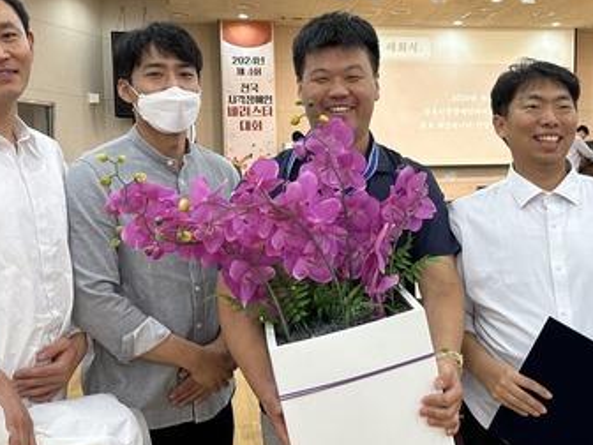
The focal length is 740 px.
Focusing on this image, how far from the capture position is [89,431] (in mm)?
1605

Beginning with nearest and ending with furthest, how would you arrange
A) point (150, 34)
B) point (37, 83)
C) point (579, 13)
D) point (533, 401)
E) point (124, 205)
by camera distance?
point (124, 205)
point (533, 401)
point (150, 34)
point (37, 83)
point (579, 13)

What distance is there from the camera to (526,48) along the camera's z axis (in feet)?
47.6

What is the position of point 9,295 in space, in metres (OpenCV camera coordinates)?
(-0.59, 0.15, 1.64)

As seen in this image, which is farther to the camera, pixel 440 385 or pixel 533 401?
pixel 533 401

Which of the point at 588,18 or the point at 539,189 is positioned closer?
the point at 539,189

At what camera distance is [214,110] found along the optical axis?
14.6 meters

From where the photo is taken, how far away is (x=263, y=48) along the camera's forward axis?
14.1 metres

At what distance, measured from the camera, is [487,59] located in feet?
47.4

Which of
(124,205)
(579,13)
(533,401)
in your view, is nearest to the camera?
(124,205)

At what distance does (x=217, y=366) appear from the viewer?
189cm

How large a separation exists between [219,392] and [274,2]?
420 inches

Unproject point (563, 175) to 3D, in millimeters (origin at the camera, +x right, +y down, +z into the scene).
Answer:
(697, -121, 1863)

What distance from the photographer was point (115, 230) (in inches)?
71.1

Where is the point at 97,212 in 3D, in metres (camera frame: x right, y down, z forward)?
(-0.47, -0.03, 1.85)

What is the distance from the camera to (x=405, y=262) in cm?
138

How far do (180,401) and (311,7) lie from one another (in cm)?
1111

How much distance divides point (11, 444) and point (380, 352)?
2.40 ft

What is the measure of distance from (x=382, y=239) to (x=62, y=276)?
844 mm

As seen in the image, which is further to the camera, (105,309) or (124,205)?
(105,309)

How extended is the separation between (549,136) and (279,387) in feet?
3.19

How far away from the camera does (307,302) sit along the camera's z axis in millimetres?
1363

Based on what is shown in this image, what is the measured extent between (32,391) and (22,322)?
15 centimetres
